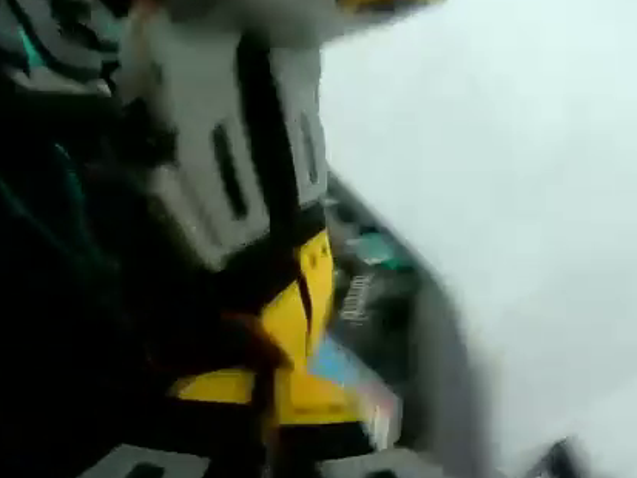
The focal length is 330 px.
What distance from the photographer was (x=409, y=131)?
600 mm

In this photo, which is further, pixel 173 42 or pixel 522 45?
pixel 522 45

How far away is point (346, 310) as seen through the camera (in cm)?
23.7

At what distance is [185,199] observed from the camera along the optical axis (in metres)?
0.07

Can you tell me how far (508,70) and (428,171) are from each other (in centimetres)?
28.1

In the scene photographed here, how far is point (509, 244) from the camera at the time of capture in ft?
1.95

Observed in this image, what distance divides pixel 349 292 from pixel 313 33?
0.21 meters

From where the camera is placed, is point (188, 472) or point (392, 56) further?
point (392, 56)

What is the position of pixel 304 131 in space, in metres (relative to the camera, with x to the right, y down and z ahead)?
(-0.004, -0.039, 0.114)

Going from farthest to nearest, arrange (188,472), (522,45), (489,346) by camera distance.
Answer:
1. (489,346)
2. (522,45)
3. (188,472)

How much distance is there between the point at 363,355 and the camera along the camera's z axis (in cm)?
21.0

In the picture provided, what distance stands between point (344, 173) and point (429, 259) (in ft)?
0.82

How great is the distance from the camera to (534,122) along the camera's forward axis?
51.8 cm

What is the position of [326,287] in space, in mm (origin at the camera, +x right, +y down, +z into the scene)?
(3, 19, 128)

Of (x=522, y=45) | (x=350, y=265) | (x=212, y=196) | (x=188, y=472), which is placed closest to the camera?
(x=188, y=472)

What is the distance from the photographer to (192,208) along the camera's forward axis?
2.90 inches

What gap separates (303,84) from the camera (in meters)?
0.11

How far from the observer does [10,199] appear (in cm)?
8.4

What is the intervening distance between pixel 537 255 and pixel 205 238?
706mm

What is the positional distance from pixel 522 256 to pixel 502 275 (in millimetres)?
59

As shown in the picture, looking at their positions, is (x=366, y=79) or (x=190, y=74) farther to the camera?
(x=366, y=79)

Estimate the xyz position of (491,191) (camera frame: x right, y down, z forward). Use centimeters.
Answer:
(34.9, -8.7, 58.1)

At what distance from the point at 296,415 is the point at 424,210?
601mm
